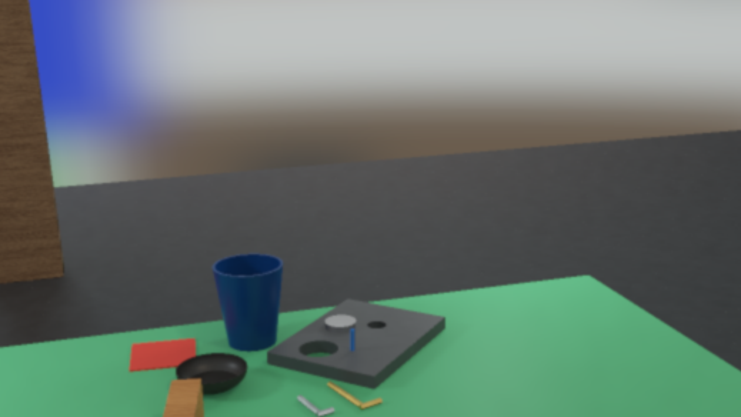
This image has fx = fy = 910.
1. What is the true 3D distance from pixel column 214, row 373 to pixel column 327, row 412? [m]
0.172
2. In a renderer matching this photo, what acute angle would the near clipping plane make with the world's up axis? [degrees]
16
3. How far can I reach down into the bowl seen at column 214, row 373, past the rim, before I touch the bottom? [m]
0.019
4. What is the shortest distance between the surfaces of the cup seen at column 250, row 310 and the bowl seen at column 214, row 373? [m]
0.057
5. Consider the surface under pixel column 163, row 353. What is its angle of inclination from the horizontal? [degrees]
0
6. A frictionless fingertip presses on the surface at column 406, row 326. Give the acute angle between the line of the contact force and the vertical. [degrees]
0
